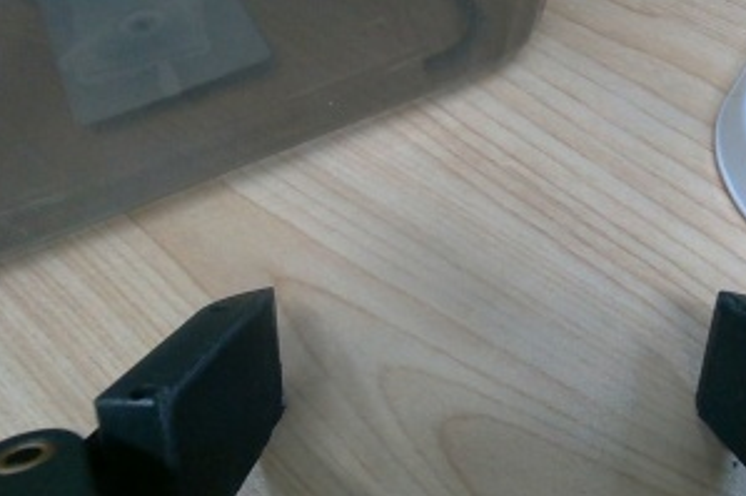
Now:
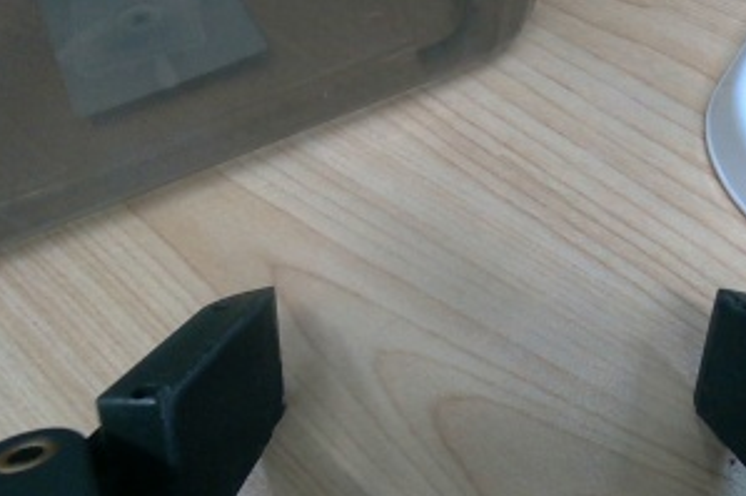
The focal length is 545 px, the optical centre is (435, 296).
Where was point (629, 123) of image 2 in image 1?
[638, 135]
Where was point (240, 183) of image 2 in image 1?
[244, 193]
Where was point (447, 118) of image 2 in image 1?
[454, 128]
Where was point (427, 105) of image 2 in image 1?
[434, 116]
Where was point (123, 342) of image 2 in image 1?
[124, 356]
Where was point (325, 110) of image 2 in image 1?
[330, 120]
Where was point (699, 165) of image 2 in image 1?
[709, 179]
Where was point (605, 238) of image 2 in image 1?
[613, 252]
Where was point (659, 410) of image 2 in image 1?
[669, 430]
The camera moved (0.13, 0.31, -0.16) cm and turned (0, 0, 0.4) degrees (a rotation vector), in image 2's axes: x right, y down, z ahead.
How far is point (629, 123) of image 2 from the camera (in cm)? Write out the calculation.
Match in image 1: (638, 135)
Lens distortion: small
With the camera's turn undone = (638, 135) rotated by (0, 0, -0.4) degrees = (637, 134)
Parallax in y = 134 - 123 = 11 px
Pixels from centre = 134 - 296 = -162 px
Depth = (focal length × move down - pixels from centre × move ahead) / parallax = (545 × 0.31 - (-162) × (-0.16)) / 11 = (168.95 - 25.92) / 11 = 143.03 / 11 = 13.0 cm
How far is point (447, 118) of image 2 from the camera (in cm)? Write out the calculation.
Match in image 1: (454, 128)
Lens distortion: small
With the camera's turn undone = (454, 128) rotated by (0, 0, -0.4) degrees = (453, 128)
Parallax in y = 128 - 118 = 10 px
Pixels from centre = 128 - 296 = -168 px
Depth = (focal length × move down - pixels from centre × move ahead) / parallax = (545 × 0.31 - (-168) × (-0.16)) / 10 = (168.95 - 26.88) / 10 = 142.07 / 10 = 14.2 cm
